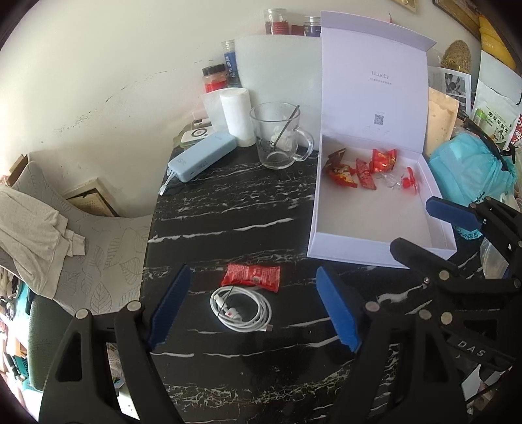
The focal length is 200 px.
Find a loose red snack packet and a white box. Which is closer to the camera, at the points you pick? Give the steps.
Loose red snack packet: pixel (251, 277), depth ≈ 24.7 cm
White box: pixel (375, 252), depth ≈ 21.5 cm
Comparison: 21.5 < 24.7
Closer to the camera: white box
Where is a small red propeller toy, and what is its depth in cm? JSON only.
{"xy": [409, 181], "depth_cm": 29.8}
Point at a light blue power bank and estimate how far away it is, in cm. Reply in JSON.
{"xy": [202, 156], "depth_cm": 39.3}
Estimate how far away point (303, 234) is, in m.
0.287
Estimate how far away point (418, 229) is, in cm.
25.6
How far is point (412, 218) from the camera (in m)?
0.270
